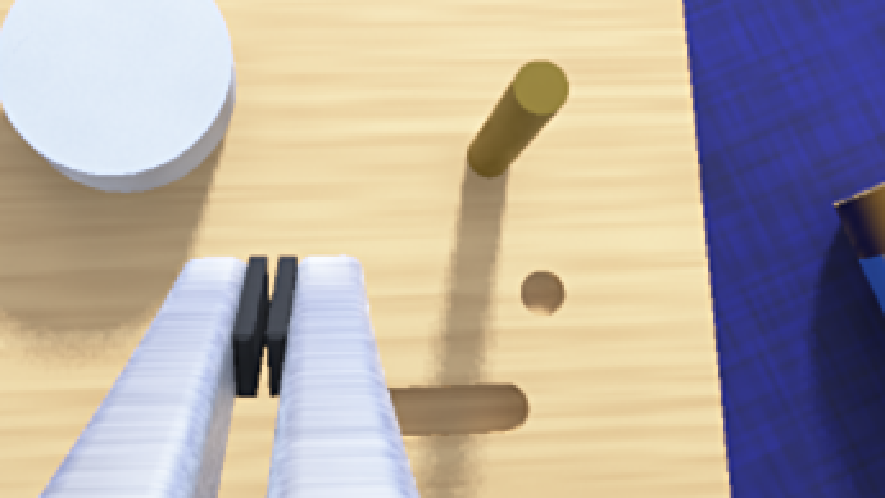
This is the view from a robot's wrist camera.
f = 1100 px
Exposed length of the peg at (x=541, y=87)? 2 inches
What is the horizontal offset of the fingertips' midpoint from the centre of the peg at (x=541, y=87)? 2 inches
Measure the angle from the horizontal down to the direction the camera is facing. 79°
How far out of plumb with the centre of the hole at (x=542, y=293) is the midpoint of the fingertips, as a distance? 2 inches
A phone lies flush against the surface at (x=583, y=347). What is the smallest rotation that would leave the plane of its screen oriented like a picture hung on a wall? 90°
